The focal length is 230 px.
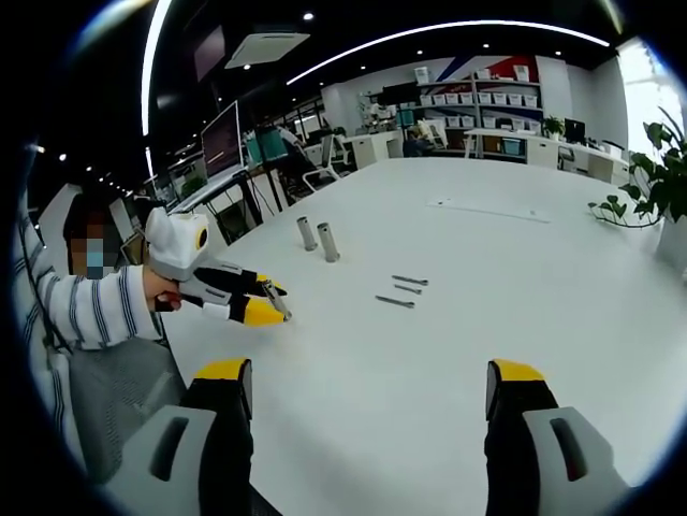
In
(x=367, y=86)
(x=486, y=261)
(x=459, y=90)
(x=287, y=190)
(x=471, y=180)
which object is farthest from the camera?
(x=367, y=86)

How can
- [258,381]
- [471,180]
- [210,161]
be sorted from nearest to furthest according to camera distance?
[258,381] < [471,180] < [210,161]

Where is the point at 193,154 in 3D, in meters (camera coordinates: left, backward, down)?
(4.092, -4.098, -2.696)

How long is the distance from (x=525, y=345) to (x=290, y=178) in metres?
2.368

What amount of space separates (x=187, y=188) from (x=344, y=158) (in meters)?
2.527

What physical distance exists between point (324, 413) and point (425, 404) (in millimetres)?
91

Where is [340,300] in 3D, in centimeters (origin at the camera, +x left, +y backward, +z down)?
(2.3, -30.0, 5.0)

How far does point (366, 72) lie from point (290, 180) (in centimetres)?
459.5

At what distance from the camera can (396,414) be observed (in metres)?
0.163

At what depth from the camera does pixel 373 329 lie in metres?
0.250

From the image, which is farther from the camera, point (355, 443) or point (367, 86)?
point (367, 86)

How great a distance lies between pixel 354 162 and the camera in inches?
137.54

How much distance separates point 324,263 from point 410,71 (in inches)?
225.49

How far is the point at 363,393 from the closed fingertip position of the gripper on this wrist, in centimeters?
8.4

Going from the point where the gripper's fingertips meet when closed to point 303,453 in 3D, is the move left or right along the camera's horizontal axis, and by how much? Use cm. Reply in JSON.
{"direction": "left", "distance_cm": 5.1}

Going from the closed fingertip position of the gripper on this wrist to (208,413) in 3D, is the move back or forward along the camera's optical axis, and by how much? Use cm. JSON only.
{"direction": "back", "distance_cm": 7.0}

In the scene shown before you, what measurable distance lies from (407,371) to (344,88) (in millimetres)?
6592

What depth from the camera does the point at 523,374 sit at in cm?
7.8

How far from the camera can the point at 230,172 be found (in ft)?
2.137

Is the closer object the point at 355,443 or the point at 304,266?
the point at 355,443

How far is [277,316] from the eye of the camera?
0.798ft

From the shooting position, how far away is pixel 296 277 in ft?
1.202

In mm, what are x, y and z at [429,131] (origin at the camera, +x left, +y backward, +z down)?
(-1334, -3591, -2431)

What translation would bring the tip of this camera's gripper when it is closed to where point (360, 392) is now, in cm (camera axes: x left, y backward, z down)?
(0.2, -6.2, 5.9)

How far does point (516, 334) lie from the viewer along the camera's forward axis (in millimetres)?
190

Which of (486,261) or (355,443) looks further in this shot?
(486,261)

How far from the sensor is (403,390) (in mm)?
181
